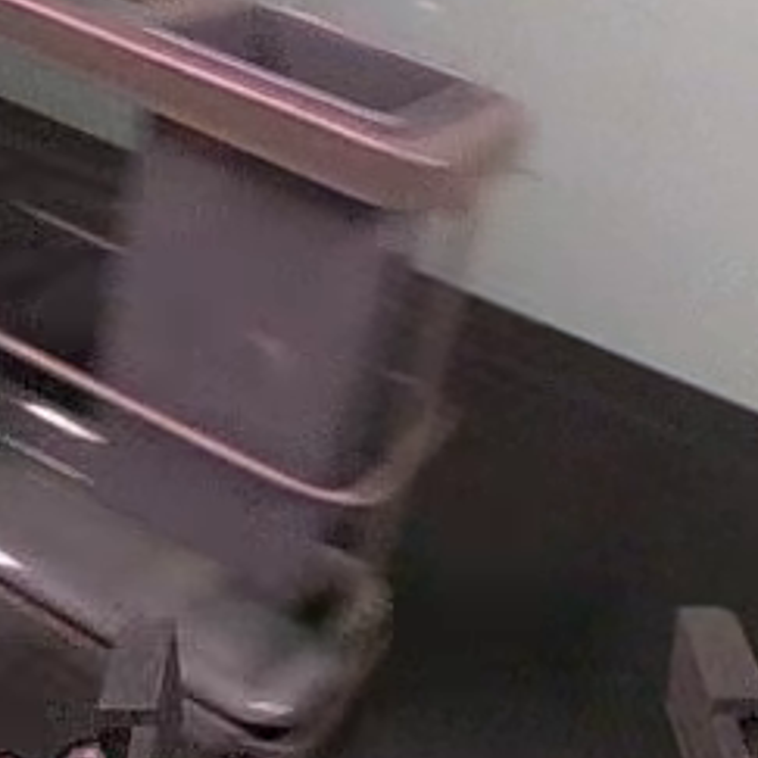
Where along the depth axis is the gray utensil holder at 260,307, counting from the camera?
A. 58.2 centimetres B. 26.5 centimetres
B
